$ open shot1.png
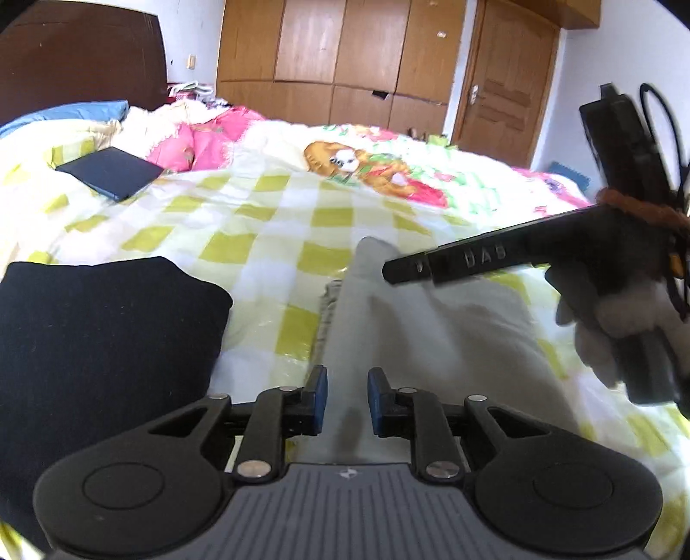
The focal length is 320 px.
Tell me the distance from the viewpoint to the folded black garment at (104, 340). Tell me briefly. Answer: The folded black garment at (104, 340) sits about 16.6 centimeters away.
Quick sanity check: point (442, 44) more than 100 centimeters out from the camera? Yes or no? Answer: Yes
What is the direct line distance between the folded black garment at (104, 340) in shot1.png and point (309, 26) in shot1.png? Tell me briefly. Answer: About 228.5 centimeters, straight-line.
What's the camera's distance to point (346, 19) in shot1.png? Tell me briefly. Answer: Somewhere near 153.1 centimeters.
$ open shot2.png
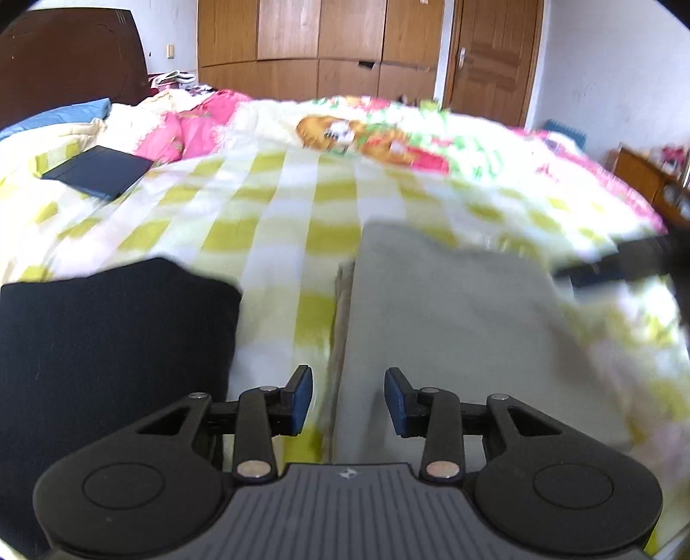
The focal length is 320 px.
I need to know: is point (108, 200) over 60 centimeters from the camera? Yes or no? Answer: No
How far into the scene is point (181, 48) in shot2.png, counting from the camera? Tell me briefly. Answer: Looks like 132.6 centimeters.
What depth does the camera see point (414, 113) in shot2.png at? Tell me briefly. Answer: Somewhere near 93.0 centimeters.
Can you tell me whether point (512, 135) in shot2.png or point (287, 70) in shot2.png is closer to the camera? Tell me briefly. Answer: Looks like point (512, 135) in shot2.png.
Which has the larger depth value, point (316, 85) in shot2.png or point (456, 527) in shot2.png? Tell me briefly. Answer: Point (316, 85) in shot2.png is farther.
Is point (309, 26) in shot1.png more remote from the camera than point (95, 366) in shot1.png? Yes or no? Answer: Yes
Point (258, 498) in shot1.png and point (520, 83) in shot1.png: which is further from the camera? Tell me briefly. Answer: Point (520, 83) in shot1.png is deeper.
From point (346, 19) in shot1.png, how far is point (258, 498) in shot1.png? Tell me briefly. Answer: That's roughly 237.2 centimeters.
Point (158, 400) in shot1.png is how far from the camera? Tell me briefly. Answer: Estimated at 15.6 centimeters.
